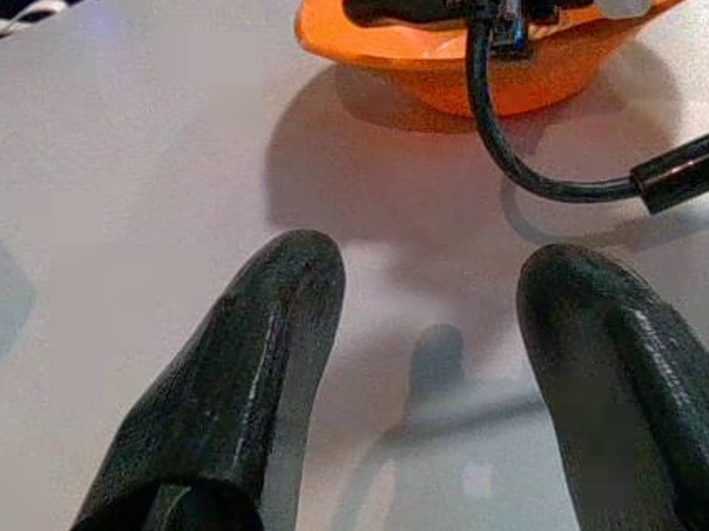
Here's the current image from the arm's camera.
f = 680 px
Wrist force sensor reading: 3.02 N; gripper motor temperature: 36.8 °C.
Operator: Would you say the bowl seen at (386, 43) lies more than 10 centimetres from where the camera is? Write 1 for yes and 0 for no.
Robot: 1
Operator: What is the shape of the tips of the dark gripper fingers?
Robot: The tips of the gripper fingers are rounded.
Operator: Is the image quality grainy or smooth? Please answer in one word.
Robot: Grainy
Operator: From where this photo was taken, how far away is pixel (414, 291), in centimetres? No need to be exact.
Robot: 24
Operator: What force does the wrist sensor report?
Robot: The wrist sensor reports a force of 3.02 N.
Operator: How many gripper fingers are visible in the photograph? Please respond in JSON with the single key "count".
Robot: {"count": 2}
